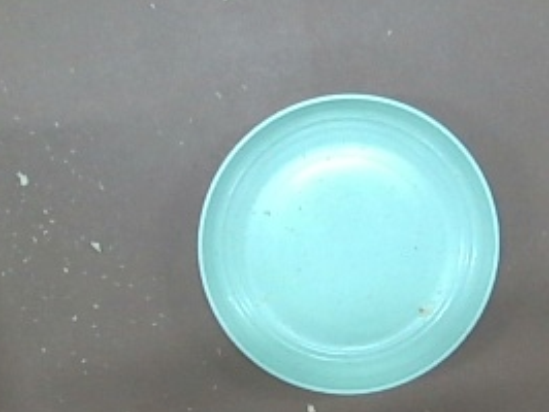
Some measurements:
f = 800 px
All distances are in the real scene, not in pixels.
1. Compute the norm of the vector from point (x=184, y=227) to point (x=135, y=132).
7.1 cm
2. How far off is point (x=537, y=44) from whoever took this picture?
54.1 cm
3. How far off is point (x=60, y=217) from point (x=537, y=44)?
33.9 cm
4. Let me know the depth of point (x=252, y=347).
53.4 cm
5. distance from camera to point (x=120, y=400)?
55.7 cm
